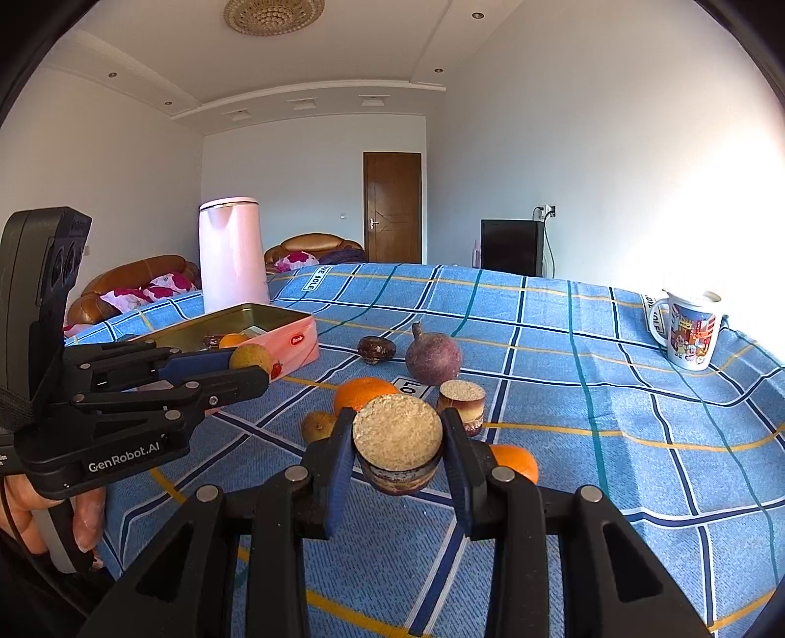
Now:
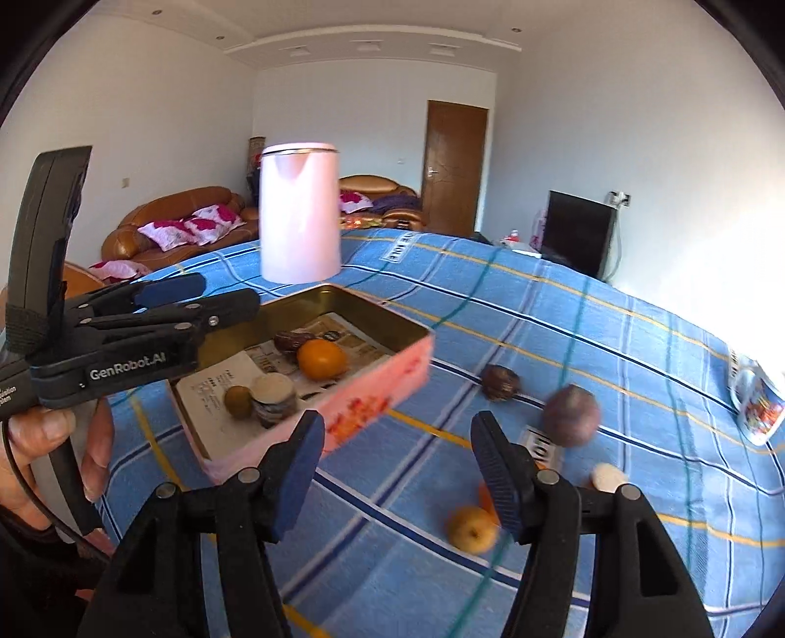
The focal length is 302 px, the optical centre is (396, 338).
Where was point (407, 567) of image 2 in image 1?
[270, 462]
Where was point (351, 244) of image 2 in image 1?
[278, 283]
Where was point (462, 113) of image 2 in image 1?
[396, 160]
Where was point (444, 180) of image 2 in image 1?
[385, 229]
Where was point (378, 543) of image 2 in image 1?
[252, 448]
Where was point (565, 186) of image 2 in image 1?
[496, 213]
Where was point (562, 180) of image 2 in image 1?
[495, 208]
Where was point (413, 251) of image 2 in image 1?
[327, 279]
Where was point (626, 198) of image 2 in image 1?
[552, 209]
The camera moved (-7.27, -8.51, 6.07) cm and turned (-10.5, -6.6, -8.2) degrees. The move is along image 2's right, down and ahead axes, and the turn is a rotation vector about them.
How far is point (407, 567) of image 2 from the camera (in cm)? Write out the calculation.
In image 1: (270, 462)
Lens distortion: too large to triangulate
Estimated depth ≈ 12.5 cm
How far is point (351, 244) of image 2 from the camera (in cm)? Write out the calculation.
In image 1: (278, 283)
Lens distortion: too large to triangulate
Estimated depth ≈ 55.0 cm
